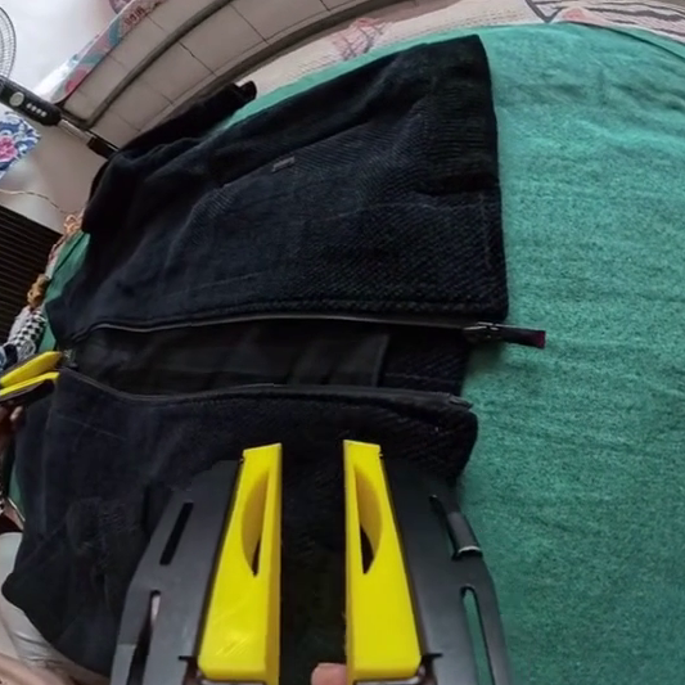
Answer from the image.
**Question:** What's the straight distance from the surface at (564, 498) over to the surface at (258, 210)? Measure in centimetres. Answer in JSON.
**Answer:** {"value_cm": 32.0}

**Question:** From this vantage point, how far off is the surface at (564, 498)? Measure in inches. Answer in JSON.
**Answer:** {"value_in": 5.5}

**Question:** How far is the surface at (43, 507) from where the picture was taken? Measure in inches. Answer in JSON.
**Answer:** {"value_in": 11.8}

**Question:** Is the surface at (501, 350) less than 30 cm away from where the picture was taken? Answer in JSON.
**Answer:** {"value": true}

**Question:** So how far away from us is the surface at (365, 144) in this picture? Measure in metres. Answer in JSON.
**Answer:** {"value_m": 0.290}

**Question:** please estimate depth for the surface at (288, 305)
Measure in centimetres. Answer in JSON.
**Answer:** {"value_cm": 24.8}

